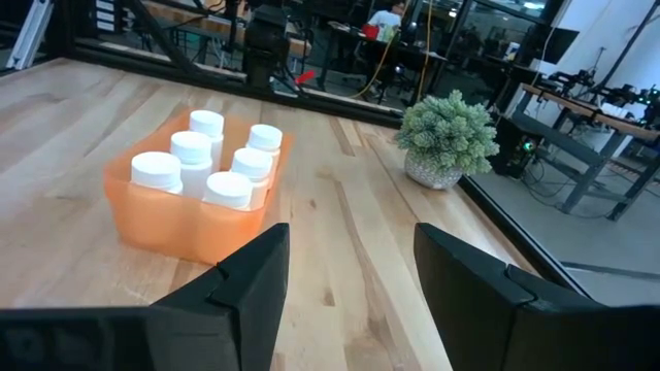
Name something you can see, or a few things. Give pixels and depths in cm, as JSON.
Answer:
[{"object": "basket", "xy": [165, 223], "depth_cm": 25.5}]

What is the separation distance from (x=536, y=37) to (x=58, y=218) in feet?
12.964

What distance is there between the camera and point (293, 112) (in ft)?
2.249

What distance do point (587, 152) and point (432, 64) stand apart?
155.0 cm

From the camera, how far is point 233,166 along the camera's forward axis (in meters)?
0.309

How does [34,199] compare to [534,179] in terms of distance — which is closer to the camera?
[34,199]

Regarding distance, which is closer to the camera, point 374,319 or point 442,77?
point 374,319

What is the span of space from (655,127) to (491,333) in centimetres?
321.6

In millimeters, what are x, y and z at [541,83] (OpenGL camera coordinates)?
(1954, 927, -3033)

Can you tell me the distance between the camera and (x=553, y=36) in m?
3.136

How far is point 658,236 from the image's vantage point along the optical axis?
277.2 cm

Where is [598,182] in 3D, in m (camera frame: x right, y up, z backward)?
(2.482, 0.023, -3.039)

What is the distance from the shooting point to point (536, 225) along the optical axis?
2.382 metres

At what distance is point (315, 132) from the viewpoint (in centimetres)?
62.7

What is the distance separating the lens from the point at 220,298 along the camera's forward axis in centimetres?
6.2

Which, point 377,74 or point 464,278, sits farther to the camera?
point 377,74

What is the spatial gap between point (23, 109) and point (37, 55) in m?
0.227

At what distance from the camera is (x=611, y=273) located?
6.807 ft
